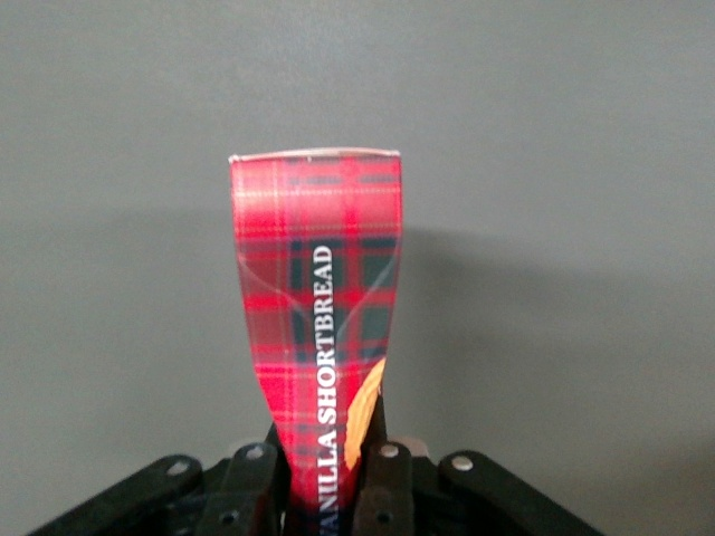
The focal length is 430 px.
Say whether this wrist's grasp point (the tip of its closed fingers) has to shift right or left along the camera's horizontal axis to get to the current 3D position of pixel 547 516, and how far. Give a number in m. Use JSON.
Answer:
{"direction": "right", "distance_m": 0.051}

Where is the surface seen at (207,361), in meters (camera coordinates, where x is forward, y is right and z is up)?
(0.395, -0.140, -0.080)

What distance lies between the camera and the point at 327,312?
9.9 centimetres

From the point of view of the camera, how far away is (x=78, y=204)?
0.36 meters

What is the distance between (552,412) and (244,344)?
11.23 inches

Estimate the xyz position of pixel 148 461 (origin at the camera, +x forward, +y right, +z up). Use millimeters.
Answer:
(424, -210, -185)

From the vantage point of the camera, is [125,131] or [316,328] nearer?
[316,328]

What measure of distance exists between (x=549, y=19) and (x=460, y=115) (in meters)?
0.09

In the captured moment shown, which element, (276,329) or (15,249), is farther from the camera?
(15,249)

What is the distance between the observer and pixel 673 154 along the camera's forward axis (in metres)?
0.33

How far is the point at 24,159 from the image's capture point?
0.35 m

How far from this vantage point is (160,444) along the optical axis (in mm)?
420

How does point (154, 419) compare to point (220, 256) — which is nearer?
point (220, 256)

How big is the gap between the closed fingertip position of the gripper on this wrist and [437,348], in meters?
0.23

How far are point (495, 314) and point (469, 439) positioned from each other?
124mm

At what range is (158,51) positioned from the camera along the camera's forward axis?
328mm

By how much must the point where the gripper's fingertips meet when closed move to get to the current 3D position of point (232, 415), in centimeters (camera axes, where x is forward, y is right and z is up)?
(24.5, -10.8, -8.2)

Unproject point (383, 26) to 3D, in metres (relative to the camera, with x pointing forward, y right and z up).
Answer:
(0.316, 0.017, 0.182)

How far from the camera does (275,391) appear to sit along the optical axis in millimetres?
103

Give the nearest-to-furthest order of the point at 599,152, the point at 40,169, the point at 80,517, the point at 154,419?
the point at 80,517, the point at 599,152, the point at 40,169, the point at 154,419

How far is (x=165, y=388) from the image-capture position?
1.325ft

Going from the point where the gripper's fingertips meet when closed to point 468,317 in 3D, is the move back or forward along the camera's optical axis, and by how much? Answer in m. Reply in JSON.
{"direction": "forward", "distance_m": 0.208}

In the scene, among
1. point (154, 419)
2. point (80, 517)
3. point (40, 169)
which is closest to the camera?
point (80, 517)

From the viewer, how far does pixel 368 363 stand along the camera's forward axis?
0.339 feet

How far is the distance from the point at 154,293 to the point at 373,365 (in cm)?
33.1

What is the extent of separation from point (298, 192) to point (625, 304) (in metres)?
0.36

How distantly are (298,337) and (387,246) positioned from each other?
2.9 cm
